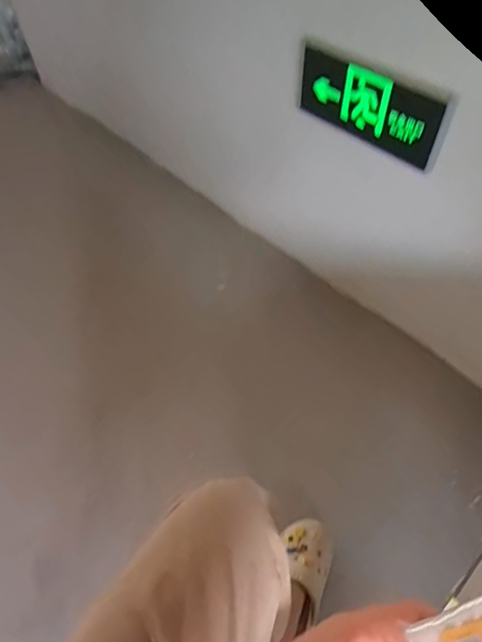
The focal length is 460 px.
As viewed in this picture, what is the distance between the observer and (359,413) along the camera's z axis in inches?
47.86

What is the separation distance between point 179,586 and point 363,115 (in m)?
0.83

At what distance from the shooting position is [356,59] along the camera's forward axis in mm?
822

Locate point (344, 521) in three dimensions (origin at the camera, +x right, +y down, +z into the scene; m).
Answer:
(0.252, 0.491, 1.112)

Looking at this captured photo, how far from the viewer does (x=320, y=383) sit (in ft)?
4.16

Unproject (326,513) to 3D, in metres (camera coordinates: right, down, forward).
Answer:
(0.213, 0.478, 1.133)

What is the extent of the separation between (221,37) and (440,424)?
98.7 centimetres

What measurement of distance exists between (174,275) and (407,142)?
695 mm

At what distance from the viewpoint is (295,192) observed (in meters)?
1.18

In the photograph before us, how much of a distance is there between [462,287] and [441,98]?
50.7cm

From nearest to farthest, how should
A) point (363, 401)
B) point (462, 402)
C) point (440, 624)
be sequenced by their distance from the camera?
point (440, 624), point (462, 402), point (363, 401)

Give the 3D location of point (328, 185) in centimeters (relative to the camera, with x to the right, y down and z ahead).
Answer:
(21.8, -33.6, 113.4)

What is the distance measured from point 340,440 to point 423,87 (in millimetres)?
841

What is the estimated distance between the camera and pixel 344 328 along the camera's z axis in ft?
4.08

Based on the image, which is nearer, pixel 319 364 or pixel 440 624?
pixel 440 624

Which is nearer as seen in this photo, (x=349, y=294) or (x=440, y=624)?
(x=440, y=624)

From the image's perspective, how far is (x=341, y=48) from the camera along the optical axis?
82.4cm

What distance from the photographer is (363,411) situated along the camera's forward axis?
1.21 meters

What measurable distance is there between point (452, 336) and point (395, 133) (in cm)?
54.2

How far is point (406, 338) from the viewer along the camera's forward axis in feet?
3.89

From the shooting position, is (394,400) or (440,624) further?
(394,400)

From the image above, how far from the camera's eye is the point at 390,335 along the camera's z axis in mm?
1194

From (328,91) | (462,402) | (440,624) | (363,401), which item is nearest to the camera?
(440,624)
